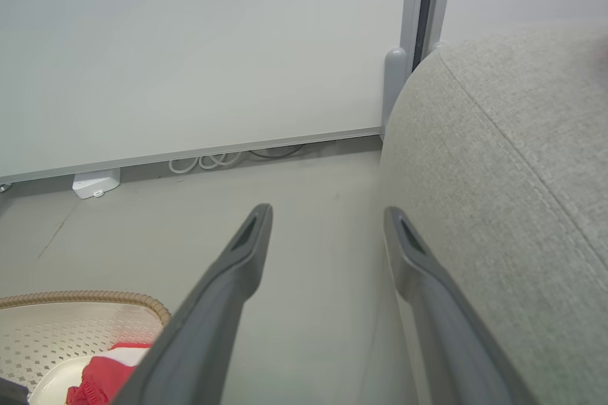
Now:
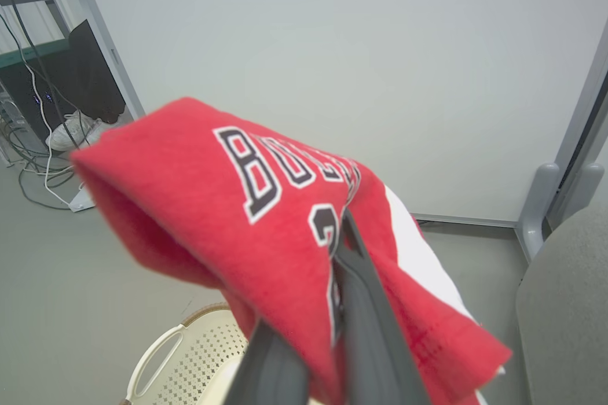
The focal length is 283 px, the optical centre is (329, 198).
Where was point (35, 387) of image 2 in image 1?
out of view
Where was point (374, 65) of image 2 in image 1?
out of view
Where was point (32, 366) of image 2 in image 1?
out of view
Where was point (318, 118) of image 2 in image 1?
[102, 24]
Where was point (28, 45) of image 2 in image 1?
out of view
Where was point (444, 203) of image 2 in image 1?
[302, 120]
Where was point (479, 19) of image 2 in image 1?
out of view
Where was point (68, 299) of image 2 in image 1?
out of view
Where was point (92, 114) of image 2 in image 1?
out of view
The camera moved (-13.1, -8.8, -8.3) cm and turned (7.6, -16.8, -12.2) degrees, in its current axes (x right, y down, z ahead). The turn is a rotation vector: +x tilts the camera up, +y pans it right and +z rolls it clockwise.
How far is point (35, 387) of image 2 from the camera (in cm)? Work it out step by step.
Match in image 1: out of view, so can't triangulate
Depth by eye ≈ 52.4 cm
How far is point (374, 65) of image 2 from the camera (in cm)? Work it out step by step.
Match in image 1: out of view, so can't triangulate
Depth by eye ≈ 52.6 cm
